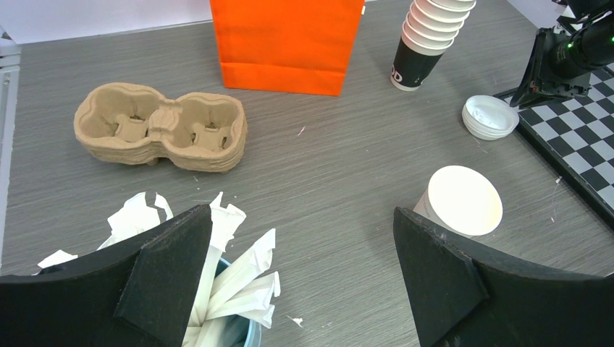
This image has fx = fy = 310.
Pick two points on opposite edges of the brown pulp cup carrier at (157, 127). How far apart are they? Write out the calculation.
Physical size ~ 21.7 cm
Endpoints: (75, 117), (244, 138)
Apparent size = sqrt((244 - 75)**2 + (138 - 117)**2) = 170 px
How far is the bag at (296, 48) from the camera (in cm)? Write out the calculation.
Physical size ~ 20.9 cm
Endpoints: (218, 48), (351, 48)
Apparent size = 351 - 218 = 133 px
Depth = focal length * physical size / apparent size = 310 * 20.9 / 133 = 48.7 cm
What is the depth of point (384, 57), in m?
0.647
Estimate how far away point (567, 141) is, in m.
0.545
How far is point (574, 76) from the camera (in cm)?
43.8
